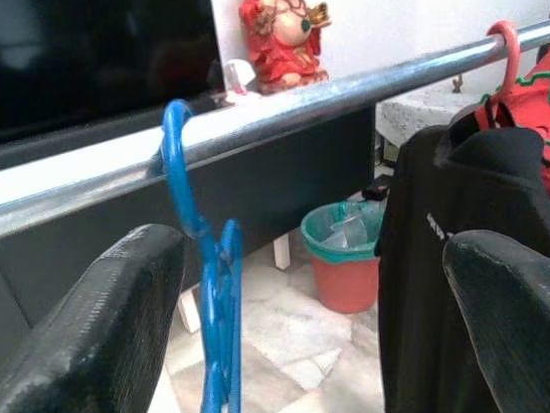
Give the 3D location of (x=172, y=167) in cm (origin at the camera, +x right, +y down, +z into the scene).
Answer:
(-4.3, -1.6, 17.5)

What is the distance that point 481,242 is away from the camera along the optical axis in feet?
0.288

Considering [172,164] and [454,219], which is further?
[454,219]

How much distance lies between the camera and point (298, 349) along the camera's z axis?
1070 millimetres

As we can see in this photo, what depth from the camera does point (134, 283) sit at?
0.234ft

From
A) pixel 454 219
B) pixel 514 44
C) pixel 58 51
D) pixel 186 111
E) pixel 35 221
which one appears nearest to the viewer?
pixel 35 221

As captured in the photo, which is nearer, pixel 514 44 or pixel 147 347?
pixel 147 347

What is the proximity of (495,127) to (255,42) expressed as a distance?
3.357 ft

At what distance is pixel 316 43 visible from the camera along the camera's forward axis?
4.404 ft

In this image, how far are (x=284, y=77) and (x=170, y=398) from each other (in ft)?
3.046

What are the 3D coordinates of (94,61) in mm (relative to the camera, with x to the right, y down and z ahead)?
(-406, -324, 936)

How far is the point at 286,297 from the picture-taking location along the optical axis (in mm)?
1239

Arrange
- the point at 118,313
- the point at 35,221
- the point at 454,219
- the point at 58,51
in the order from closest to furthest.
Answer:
the point at 118,313 → the point at 35,221 → the point at 454,219 → the point at 58,51

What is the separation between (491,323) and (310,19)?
1346 millimetres

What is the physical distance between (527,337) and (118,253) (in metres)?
0.076

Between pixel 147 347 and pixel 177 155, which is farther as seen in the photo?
pixel 177 155

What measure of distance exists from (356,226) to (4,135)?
32.86 inches

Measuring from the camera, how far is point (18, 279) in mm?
749

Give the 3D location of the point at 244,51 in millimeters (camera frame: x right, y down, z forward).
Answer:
(-91, -479, 1278)

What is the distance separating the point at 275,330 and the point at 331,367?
194 mm

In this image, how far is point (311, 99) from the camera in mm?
224

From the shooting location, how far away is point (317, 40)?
4.390ft

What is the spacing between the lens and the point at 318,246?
106.4cm
